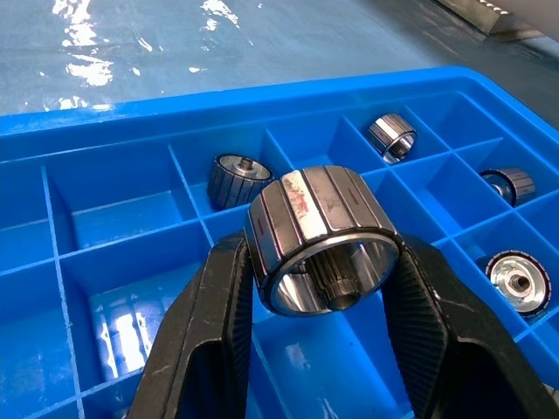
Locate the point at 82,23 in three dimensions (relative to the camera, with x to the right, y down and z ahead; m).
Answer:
(-0.169, -0.163, 0.298)

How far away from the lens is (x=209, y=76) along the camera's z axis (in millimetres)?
280

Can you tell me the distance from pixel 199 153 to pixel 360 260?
12.0 cm

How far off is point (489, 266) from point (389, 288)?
0.399 feet

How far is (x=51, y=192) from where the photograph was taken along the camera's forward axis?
0.139 m

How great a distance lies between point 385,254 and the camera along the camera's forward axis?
80mm

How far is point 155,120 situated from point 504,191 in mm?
208

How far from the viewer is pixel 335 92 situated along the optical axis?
0.195 metres

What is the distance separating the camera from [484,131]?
0.784 ft

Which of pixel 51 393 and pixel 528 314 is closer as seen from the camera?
pixel 51 393

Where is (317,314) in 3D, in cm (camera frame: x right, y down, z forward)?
(1.1, 2.9, 9.4)

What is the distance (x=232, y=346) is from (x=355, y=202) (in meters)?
0.041

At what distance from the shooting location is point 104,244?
0.128 meters

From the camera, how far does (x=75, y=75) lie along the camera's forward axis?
0.811 feet

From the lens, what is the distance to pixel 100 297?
0.492 ft

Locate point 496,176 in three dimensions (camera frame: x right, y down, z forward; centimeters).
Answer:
(14.1, -2.1, 21.7)

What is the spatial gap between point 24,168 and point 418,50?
415 mm

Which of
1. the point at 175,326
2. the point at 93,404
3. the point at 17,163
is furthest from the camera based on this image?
the point at 17,163

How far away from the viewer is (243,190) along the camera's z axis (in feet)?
0.575

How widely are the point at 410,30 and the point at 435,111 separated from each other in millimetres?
251

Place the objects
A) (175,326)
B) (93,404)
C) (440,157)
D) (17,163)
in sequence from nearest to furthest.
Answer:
(175,326)
(93,404)
(17,163)
(440,157)

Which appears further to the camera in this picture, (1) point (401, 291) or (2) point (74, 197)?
(2) point (74, 197)

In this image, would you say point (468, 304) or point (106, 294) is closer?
point (468, 304)
